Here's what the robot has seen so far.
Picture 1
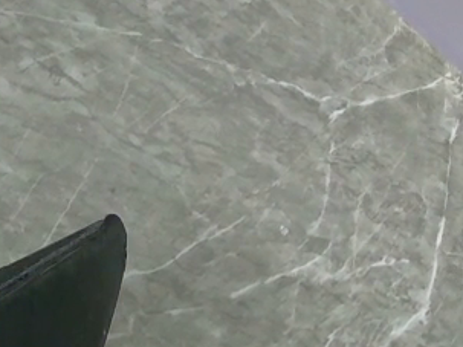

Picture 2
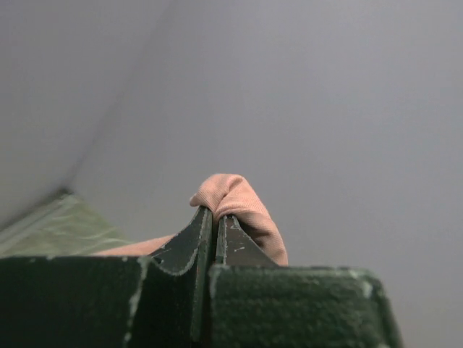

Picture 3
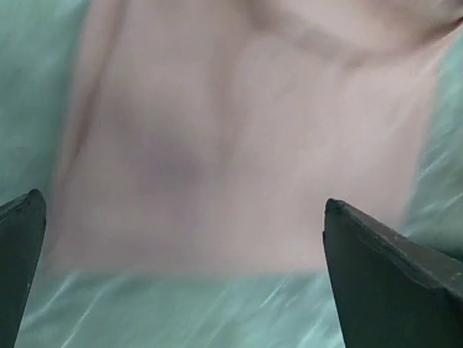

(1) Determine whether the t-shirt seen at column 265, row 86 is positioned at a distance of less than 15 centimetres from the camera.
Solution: No
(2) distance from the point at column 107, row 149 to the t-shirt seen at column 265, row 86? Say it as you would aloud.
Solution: Ten centimetres
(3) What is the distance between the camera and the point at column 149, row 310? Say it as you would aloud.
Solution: Twenty-seven centimetres
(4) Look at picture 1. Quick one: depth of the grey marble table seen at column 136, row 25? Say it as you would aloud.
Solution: Forty-four centimetres
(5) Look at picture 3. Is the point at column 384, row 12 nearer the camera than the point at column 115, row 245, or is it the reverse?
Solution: The point at column 115, row 245
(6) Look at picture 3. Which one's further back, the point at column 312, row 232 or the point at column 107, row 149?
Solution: The point at column 312, row 232
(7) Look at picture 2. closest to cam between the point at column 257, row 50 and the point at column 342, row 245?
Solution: The point at column 257, row 50
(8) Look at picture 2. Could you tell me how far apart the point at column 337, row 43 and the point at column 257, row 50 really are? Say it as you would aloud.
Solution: Fifteen centimetres
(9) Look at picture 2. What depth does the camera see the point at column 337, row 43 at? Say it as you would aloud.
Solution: Fifty-two centimetres
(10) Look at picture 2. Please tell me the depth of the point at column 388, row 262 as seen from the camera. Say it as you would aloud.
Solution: Sixty-six centimetres
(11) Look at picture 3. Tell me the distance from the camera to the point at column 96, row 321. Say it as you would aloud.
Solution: Twenty-five centimetres
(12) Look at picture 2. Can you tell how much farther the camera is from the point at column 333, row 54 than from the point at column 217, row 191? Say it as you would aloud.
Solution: Thirty-eight centimetres
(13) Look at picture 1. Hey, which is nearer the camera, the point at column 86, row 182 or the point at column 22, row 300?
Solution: The point at column 22, row 300
